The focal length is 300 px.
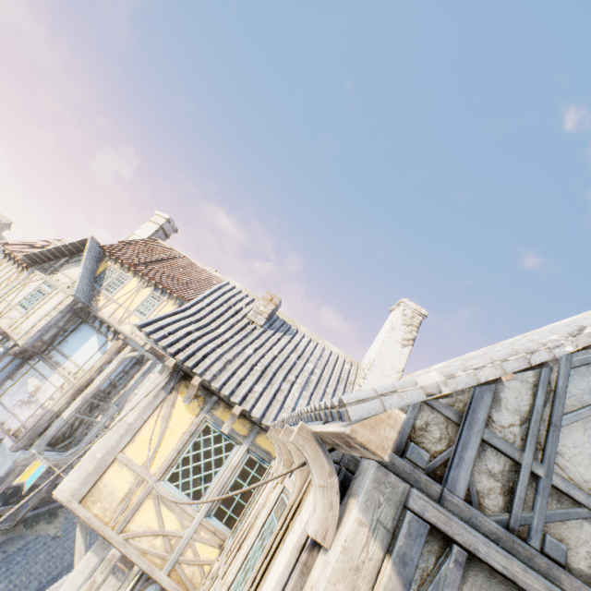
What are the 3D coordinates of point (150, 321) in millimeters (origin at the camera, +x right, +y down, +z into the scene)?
(-3193, 578, 6488)

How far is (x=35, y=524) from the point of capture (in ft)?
47.5

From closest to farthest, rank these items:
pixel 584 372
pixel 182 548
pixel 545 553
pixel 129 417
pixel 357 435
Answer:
pixel 357 435 → pixel 545 553 → pixel 584 372 → pixel 182 548 → pixel 129 417

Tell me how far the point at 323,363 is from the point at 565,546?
640 cm

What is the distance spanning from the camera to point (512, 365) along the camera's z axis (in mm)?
1686

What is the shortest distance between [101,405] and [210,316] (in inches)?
500

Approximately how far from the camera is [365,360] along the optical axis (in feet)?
28.8

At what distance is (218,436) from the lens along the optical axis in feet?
19.8

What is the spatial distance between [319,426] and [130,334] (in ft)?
48.7

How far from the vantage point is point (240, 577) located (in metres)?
3.11

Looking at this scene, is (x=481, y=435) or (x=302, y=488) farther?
(x=302, y=488)

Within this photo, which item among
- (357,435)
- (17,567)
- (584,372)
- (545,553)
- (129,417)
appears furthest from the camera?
(17,567)

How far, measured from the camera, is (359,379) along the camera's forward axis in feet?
26.4

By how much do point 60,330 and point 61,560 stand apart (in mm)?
10628

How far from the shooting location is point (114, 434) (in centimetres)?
580

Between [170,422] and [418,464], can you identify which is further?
[170,422]

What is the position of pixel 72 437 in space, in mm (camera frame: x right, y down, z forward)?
(-11415, 7255, 15125)

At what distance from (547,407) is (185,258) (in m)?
19.4

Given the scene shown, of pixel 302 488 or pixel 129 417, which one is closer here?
pixel 302 488

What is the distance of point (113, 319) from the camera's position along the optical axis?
590 inches

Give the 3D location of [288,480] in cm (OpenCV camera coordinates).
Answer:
(-8, 223, 356)

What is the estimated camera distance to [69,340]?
49.4 feet

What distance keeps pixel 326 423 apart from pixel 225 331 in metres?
5.76
